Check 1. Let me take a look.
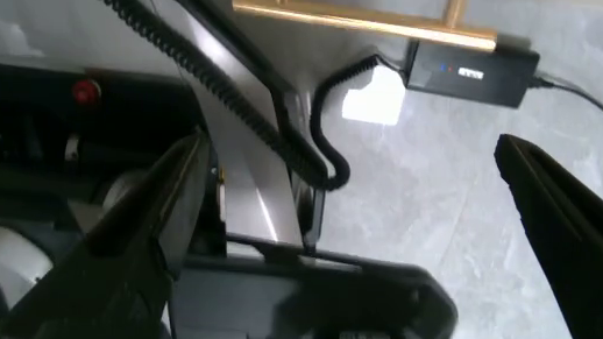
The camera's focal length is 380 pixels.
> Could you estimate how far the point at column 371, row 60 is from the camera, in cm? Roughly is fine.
65 cm
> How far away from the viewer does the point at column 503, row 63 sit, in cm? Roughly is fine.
60 cm
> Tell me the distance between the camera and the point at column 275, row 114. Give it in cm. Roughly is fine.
46 cm
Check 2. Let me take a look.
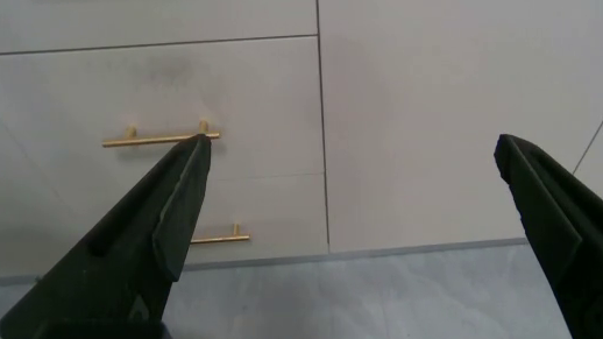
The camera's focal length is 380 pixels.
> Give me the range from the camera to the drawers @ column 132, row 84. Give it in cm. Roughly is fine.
46 cm
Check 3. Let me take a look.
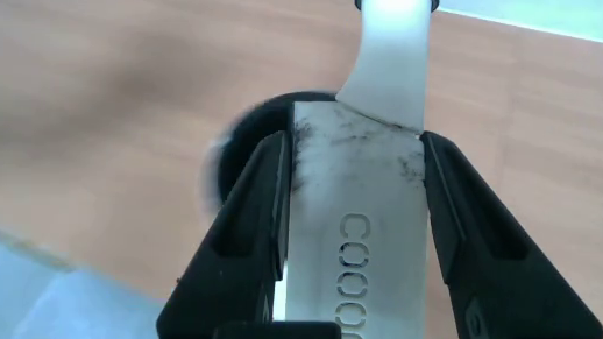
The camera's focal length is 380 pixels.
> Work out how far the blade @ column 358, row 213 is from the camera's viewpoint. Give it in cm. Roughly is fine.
12 cm
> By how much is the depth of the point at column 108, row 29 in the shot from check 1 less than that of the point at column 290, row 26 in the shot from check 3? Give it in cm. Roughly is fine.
27 cm
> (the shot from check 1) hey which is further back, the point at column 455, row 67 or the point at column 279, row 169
the point at column 455, row 67
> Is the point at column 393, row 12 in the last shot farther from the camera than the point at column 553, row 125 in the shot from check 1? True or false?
false
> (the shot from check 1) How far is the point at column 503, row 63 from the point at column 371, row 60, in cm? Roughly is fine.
22 cm
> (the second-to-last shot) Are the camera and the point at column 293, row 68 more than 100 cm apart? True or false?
false
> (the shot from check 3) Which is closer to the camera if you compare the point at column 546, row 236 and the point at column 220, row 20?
the point at column 546, row 236
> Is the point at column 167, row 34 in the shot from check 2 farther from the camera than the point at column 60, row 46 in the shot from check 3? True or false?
false
